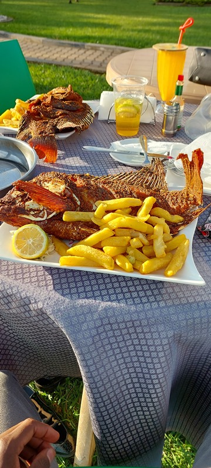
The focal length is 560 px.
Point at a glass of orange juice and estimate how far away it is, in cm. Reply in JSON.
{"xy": [169, 68], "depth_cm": 135.5}
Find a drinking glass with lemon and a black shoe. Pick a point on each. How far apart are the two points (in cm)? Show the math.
Drinking glass with lemon: at (128, 103), depth ≈ 125.7 cm
Black shoe: at (55, 423), depth ≈ 113.4 cm
Gap across the image ≈ 69.9 cm
Depth gap = 125.7 - 113.4 = 12.3 cm
Total distance = sqrt(gap across the image^2 + depth gap^2) = sqrt(69.9^2 + 12.3^2) = 71.0 cm
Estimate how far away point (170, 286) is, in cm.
86.2
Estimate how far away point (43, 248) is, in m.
0.874
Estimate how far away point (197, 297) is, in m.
0.850
